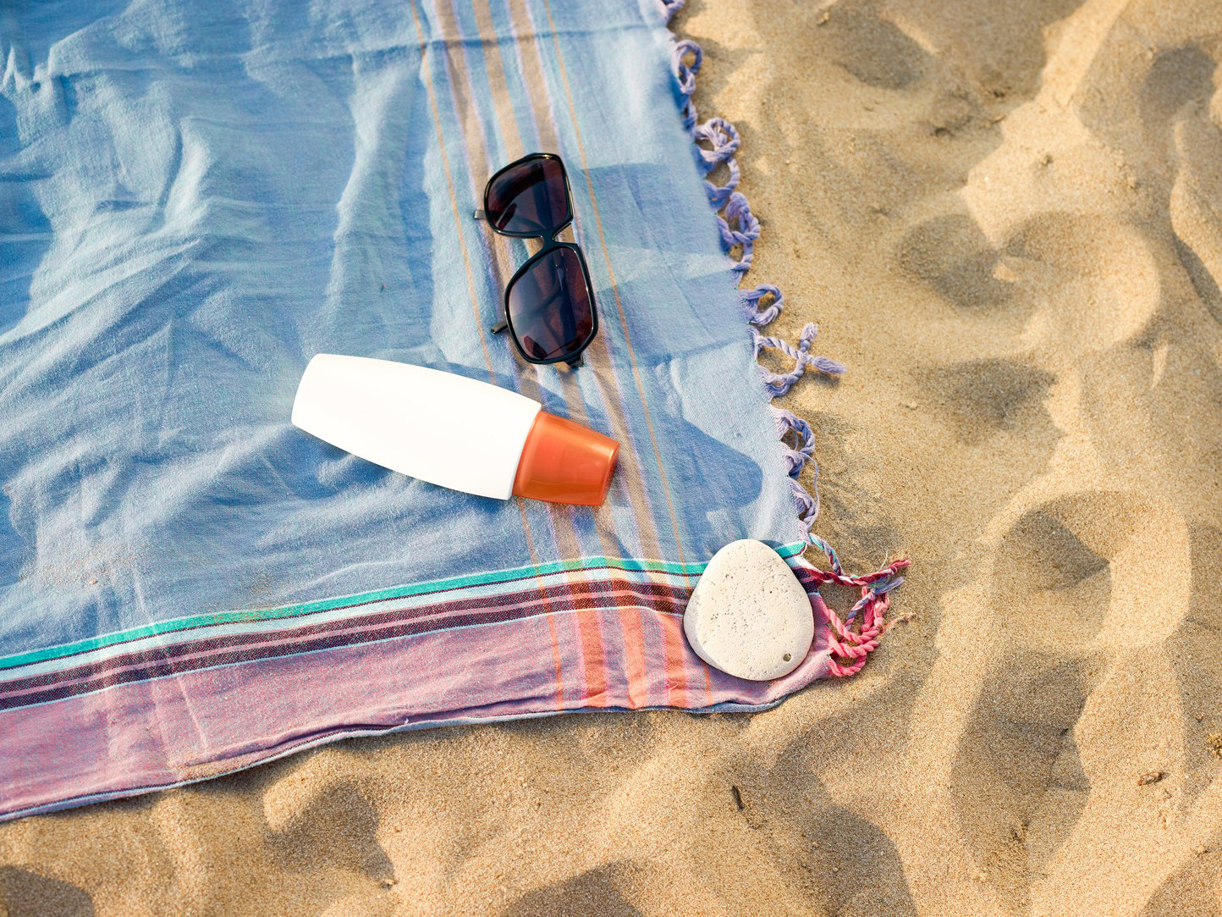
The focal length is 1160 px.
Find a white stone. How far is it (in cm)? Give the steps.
Position in the image: (749, 614)
Endpoints: (726, 545), (771, 677)
Size in pixels = √((771 - 726)² + (677 - 545)²) = 139 px
Actual size ≈ 8.6 cm
Distance = focal length · actual size / size in pixels = 1160 · 8.6 / 139 = 71.8 cm
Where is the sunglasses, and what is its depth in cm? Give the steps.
Position in the image: (547, 273)
Endpoints: (525, 157), (558, 361)
Size in pixels = √((558 - 525)² + (361 - 157)²) = 207 px
Actual size ≈ 13.4 cm
Distance = focal length · actual size / size in pixels = 1160 · 13.4 / 207 = 75.1 cm
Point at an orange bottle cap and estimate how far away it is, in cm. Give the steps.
Position in the image: (564, 462)
Endpoints: (522, 457), (613, 468)
Size in pixels = √((613 - 522)² + (468 - 457)²) = 92 px
Actual size ≈ 5.6 cm
Distance = focal length · actual size / size in pixels = 1160 · 5.6 / 92 = 70.6 cm
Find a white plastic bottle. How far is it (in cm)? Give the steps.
Position in the image: (454, 432)
Endpoints: (297, 388), (613, 473)
Size in pixels = √((613 - 297)² + (473 - 388)²) = 327 px
Actual size ≈ 20.0 cm
Distance = focal length · actual size / size in pixels = 1160 · 20.0 / 327 = 70.9 cm
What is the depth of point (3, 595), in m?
0.684
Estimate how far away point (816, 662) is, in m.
0.707
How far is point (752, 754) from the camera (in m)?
0.696
